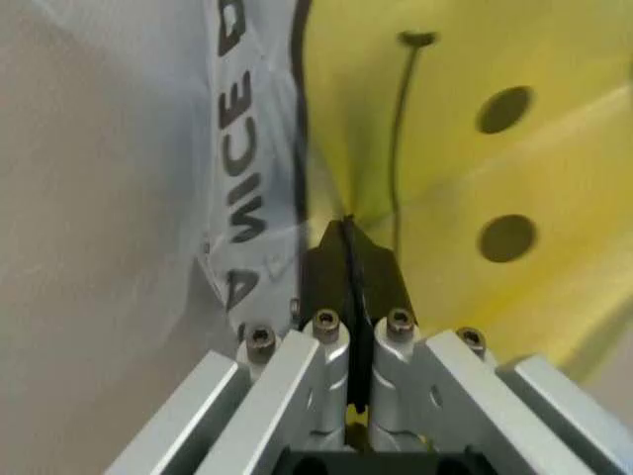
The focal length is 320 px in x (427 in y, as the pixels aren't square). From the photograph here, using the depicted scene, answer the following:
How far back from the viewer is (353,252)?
119 mm
